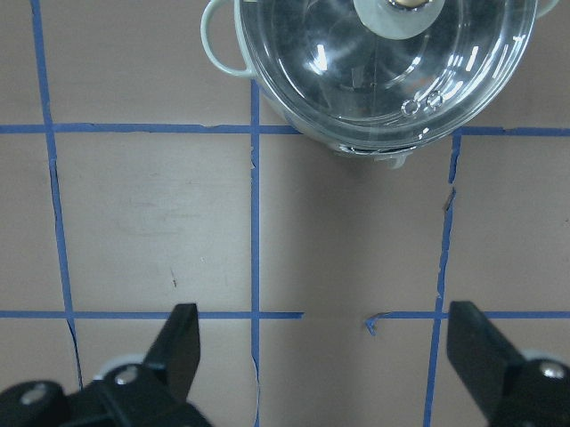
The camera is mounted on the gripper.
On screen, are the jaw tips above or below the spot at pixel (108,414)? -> above
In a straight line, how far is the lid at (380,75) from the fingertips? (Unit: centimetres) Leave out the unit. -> 34.1
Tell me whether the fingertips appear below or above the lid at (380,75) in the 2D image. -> below
